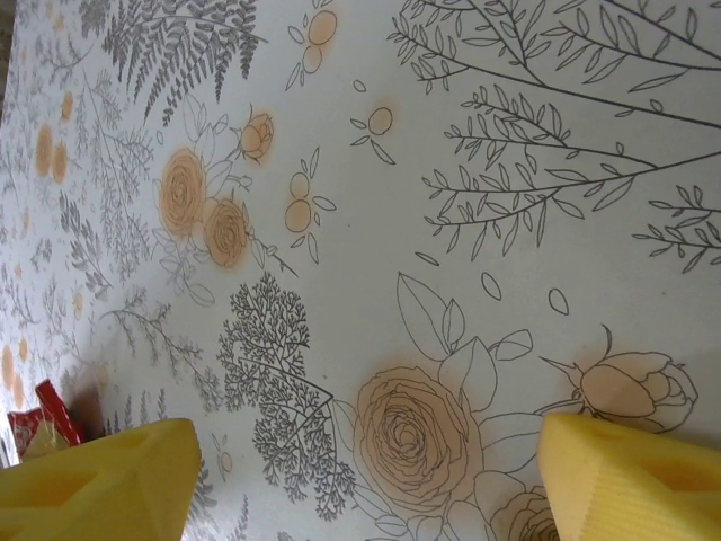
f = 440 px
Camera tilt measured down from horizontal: 50 deg
